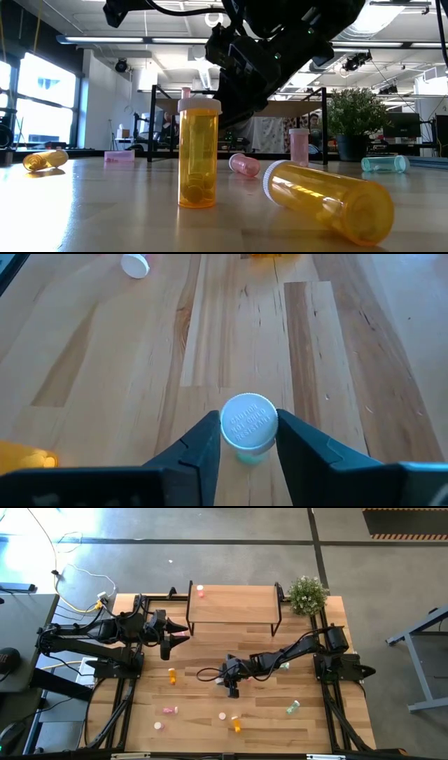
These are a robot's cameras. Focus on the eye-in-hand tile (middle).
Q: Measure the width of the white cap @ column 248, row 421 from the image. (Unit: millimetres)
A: About 25 millimetres
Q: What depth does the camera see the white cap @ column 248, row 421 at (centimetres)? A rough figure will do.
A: About 10 centimetres
